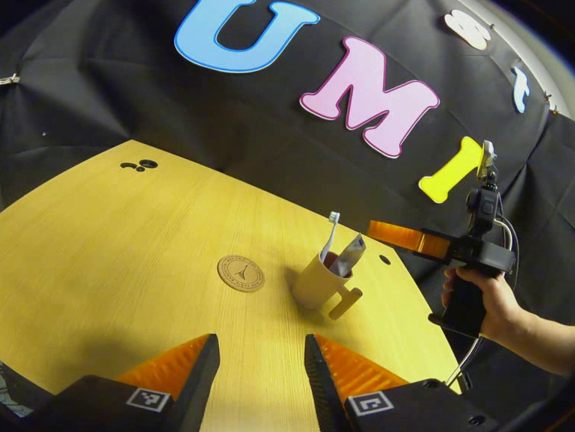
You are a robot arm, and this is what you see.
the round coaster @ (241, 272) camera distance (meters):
0.413
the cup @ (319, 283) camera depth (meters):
0.392
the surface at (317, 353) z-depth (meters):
0.115
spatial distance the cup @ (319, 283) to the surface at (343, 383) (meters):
0.312
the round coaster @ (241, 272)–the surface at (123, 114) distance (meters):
0.614
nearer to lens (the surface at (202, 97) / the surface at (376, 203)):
surface at (202, 97)
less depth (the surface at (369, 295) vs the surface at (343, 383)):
surface at (343, 383)
